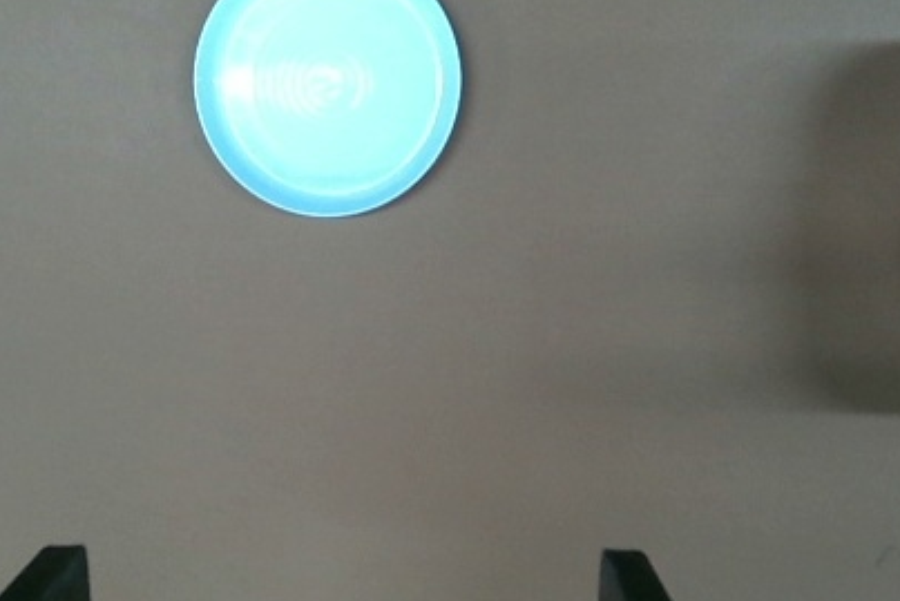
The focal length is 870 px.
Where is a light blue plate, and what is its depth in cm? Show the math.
Position in the image: (329, 59)
Edges: (195, 79), (461, 79)
Size in pixels = 461 - 195 = 266 px
Real size ~ 18.5 cm
Distance = focal length * real size / size in pixels = 870 * 18.5 / 266 = 60.5 cm
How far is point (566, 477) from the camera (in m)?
0.637
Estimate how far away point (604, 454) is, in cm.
63.2
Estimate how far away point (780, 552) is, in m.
0.632
